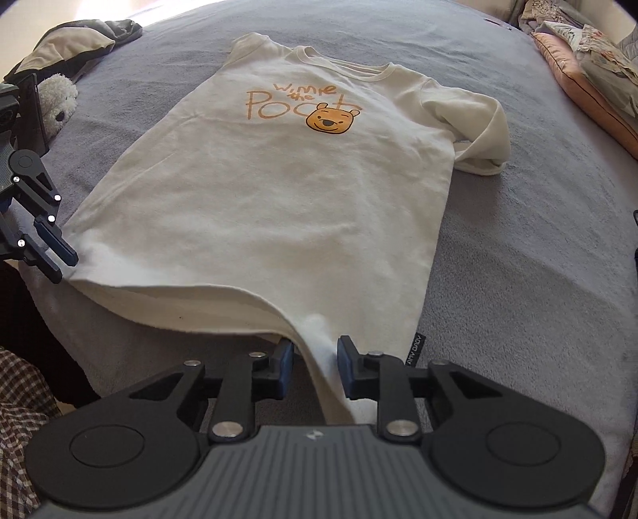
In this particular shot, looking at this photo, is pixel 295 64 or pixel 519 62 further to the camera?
pixel 519 62

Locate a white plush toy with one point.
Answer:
(55, 104)

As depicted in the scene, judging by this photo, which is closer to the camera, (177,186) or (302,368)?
(302,368)

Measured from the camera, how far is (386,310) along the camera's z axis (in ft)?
0.671

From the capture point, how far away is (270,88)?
1.031 ft

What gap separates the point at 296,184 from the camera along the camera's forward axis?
0.828 feet

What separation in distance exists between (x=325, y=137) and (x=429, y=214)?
0.404ft

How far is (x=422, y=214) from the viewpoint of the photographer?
0.237 m

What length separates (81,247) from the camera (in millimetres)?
224

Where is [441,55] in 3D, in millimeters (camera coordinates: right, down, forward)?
(254, -430, 435)

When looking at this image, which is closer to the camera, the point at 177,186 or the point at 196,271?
the point at 196,271

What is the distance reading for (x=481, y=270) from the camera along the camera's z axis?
0.228 metres

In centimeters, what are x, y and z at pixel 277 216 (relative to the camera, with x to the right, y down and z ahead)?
(-3.0, -4.4, 24.0)

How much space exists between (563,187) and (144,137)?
21.35 inches

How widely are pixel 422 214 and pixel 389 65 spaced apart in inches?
11.24

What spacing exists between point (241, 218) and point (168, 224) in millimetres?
68

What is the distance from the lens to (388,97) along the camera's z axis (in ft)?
1.040

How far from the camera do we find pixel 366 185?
0.810ft
